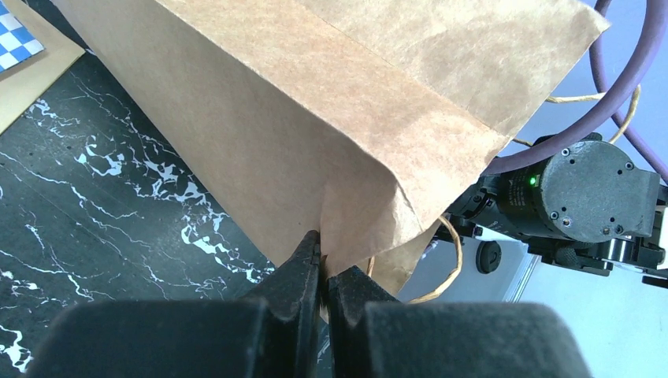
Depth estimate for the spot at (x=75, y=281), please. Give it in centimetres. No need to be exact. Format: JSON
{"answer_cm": 35}
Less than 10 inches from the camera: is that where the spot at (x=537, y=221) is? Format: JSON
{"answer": true}
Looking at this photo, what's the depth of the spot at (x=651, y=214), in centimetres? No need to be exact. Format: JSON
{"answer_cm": 19}
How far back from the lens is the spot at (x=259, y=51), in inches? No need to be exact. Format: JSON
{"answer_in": 4}
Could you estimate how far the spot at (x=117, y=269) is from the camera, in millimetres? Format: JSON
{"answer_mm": 369}
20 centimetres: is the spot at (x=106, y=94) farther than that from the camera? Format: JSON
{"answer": true}
